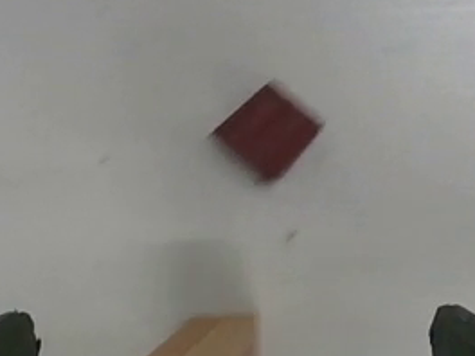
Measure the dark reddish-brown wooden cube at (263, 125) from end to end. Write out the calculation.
Real size ≈ 2.9 cm
Edges: (244, 106), (296, 158)
Size in the image = √((296 - 244)² + (158 - 106)²) = 74 px
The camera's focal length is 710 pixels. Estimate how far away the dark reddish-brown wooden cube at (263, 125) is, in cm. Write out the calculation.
Depth = focal length × real size / size in the image = 710 × 2.9 / 74 = 27.8 cm
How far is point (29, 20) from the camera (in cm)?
30.8
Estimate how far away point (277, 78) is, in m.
0.289
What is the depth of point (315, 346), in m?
0.301
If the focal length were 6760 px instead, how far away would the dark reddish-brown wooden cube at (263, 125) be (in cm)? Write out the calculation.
Depth = focal length × real size / size in the image = 6760 × 2.9 / 74 = 264.9 cm
